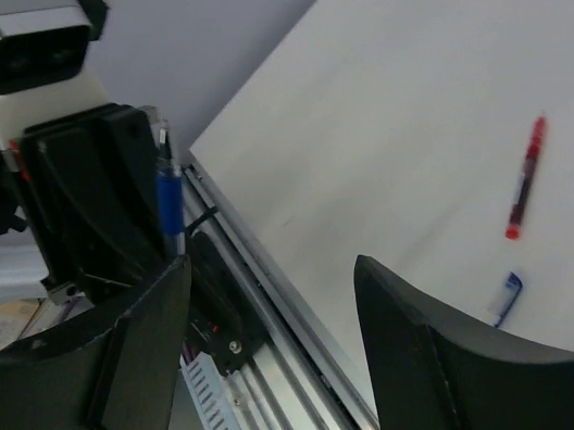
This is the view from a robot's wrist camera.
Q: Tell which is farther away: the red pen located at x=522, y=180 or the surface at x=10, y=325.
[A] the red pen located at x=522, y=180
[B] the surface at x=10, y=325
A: B
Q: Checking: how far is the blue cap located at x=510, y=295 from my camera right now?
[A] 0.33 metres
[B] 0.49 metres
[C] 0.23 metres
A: A
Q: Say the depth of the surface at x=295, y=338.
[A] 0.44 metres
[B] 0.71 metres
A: A
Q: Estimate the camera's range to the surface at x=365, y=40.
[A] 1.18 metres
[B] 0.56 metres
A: B
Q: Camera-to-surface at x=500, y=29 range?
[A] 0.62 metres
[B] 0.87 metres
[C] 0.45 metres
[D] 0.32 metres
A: C
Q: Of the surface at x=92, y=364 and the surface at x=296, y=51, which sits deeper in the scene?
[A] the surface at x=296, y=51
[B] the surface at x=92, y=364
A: A
